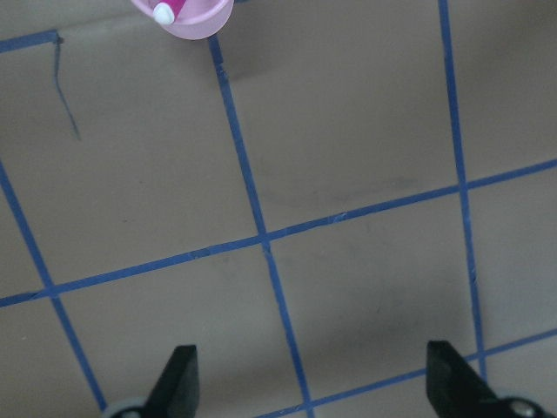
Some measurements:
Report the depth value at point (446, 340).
52.3 centimeters
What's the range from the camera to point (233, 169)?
43.2 centimeters
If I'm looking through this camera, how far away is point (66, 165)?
41.1 centimeters
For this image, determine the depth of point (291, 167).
44.0 centimeters
